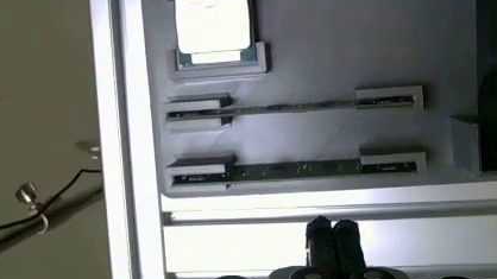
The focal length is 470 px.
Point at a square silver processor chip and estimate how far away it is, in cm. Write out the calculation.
Pixel: (211, 12)
Edges: (175, 22), (249, 15)
Span in pixels = sqrt((249 - 175)**2 + (22 - 15)**2) = 74 px
Physical span ~ 4.2 cm
Depth = focal length * physical span / span in pixels = 470 * 4.2 / 74 = 26.7 cm
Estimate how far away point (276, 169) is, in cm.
27.2
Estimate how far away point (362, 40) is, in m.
0.269
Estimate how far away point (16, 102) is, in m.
1.232
